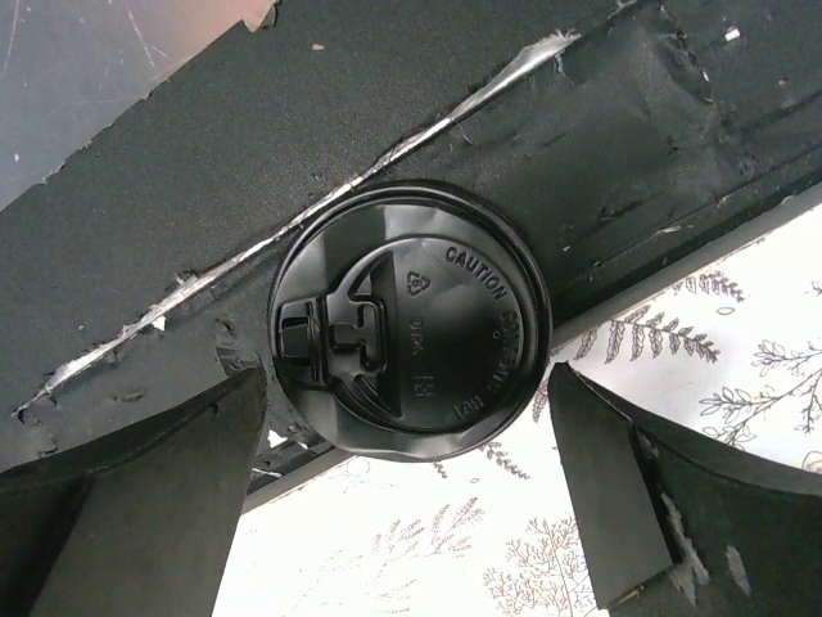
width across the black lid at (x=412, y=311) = 3in
